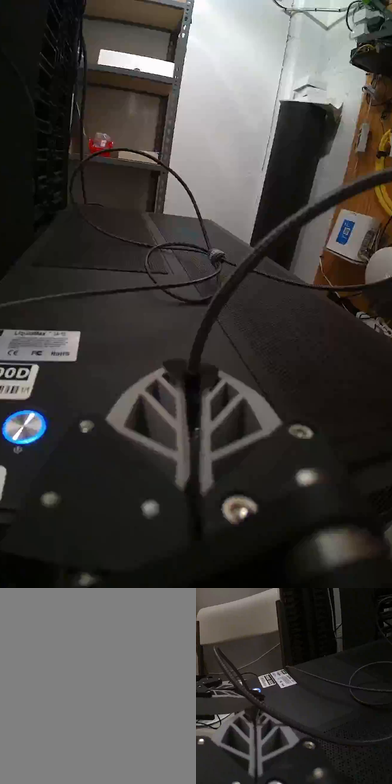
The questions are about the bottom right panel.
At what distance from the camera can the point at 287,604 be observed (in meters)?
0.952

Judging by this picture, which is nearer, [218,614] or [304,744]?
[304,744]

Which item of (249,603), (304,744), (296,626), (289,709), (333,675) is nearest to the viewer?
(304,744)

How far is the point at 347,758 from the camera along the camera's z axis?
0.502ft

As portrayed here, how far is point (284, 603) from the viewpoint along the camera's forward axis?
94.4cm

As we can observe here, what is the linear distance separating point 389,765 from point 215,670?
1069mm

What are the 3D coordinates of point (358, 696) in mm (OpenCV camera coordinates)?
(90, 15, 231)

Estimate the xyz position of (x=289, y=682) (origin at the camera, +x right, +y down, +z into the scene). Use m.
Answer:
(-0.007, -0.005, 0.285)

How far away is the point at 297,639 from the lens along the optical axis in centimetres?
107.1

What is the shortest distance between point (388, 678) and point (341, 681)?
7.4cm

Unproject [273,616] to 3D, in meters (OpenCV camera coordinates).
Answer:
(-0.082, -0.319, 0.679)

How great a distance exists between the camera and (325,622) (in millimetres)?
1077

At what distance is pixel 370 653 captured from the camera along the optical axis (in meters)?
0.351

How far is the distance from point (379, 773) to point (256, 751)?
0.119 metres

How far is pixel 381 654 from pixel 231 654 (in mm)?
919

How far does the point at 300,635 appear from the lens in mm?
1064

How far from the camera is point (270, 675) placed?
1.040ft

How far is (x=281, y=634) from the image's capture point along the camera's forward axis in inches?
26.42

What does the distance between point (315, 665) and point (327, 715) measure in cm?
15.1

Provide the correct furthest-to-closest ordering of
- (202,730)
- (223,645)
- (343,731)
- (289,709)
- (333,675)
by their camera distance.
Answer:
1. (223,645)
2. (202,730)
3. (333,675)
4. (289,709)
5. (343,731)

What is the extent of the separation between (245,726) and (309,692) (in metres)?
0.170

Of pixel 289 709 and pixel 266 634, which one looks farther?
pixel 266 634

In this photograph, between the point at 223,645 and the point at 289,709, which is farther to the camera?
the point at 223,645
